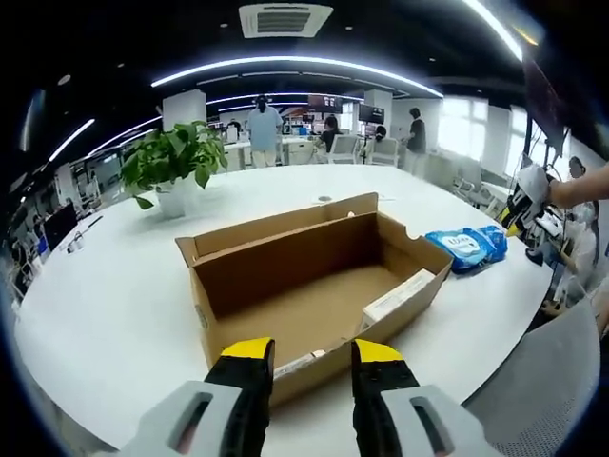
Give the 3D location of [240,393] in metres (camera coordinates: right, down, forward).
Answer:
(-0.026, 0.052, 0.054)

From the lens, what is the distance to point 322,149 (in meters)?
2.619

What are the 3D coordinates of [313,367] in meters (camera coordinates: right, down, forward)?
(0.000, 0.093, 0.135)

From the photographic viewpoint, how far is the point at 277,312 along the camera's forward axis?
257 mm

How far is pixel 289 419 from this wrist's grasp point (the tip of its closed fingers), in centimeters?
12.3

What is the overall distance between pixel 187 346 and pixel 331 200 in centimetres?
53.6

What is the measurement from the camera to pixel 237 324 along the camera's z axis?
0.238 m

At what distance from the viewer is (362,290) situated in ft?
0.962

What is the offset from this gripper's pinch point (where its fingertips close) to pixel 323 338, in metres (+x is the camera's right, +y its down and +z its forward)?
(0.014, 0.060, 0.102)

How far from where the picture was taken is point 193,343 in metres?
0.206

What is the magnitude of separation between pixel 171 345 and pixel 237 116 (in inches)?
254.96

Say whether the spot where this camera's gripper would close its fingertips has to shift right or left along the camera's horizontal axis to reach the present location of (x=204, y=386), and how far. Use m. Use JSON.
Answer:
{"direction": "left", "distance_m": 0.037}

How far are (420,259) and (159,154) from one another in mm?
640

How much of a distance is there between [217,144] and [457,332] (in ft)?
2.411

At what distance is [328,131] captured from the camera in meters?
2.365

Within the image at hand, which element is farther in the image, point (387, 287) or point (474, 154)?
point (474, 154)

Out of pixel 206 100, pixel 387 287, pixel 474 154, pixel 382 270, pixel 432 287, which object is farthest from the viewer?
pixel 206 100

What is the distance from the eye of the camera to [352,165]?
1.109 metres

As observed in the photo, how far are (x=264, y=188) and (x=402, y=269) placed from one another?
0.579m

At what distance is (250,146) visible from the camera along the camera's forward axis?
246.1cm

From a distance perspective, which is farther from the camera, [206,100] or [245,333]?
[206,100]

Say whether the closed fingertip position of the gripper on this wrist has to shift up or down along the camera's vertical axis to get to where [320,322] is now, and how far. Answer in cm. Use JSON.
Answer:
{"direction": "down", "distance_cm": 4.6}

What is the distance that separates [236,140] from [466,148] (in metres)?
5.348

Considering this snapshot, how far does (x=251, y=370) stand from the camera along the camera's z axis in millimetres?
70

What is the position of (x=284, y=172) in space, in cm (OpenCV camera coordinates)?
(-14.3, -36.1, 91.4)

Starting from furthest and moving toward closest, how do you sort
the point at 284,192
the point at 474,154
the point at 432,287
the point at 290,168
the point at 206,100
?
the point at 206,100 → the point at 474,154 → the point at 290,168 → the point at 284,192 → the point at 432,287

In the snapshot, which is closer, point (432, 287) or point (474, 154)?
point (432, 287)
